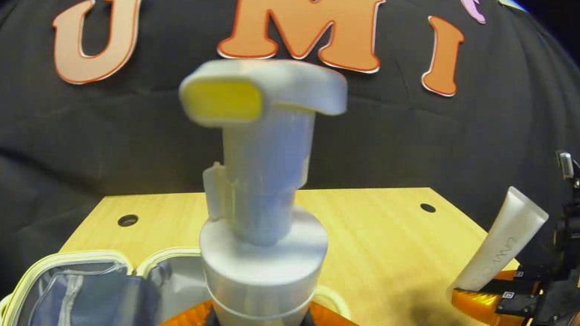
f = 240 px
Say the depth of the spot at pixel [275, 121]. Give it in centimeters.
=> 6 cm
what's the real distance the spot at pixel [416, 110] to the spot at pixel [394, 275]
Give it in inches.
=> 20 in
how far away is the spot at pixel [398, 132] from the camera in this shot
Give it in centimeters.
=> 65 cm
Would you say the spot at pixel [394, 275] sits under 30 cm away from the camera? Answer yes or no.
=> no
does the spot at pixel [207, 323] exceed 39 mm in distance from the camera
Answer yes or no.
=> yes
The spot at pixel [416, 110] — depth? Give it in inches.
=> 24 in
